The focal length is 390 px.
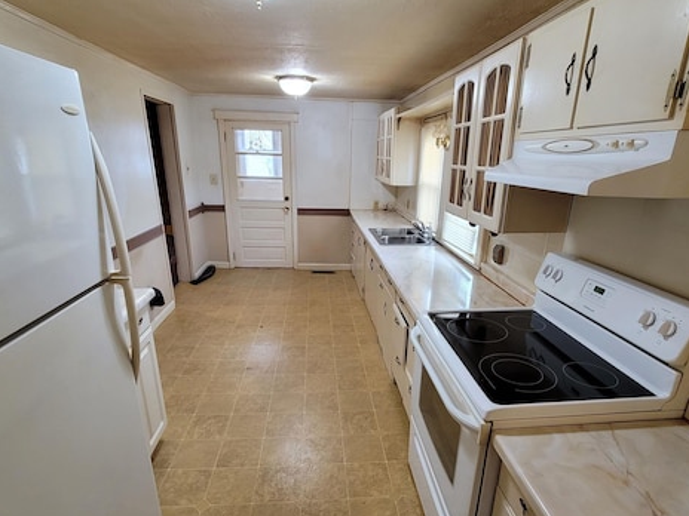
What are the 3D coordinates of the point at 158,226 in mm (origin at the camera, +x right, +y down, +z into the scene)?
(-1845, -289, 3983)

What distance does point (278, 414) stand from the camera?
2.44 m

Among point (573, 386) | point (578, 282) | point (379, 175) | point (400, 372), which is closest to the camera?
point (573, 386)

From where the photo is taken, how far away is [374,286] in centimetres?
355

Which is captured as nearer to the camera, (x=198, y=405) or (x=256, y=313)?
(x=198, y=405)

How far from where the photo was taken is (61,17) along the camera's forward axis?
2304 millimetres

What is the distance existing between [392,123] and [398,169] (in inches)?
18.6

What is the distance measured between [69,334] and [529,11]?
89.0 inches

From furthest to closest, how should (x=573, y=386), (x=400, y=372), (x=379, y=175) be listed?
1. (x=379, y=175)
2. (x=400, y=372)
3. (x=573, y=386)

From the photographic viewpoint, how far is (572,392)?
115 centimetres

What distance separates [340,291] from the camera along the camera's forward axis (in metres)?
4.80

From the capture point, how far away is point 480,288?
7.58 ft

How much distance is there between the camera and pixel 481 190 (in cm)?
194

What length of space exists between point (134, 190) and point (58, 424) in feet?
9.48

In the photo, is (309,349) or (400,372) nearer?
(400,372)

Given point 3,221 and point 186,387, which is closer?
point 3,221

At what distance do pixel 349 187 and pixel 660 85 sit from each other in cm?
466

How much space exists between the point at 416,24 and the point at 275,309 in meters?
2.93

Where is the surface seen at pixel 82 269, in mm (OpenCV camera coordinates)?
(-725, 38, 1104)

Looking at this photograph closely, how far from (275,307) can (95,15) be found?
9.09 ft

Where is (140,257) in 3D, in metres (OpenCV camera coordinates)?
(-1.80, 0.02, 3.52)

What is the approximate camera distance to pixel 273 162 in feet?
17.9

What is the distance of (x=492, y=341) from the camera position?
1.51 metres
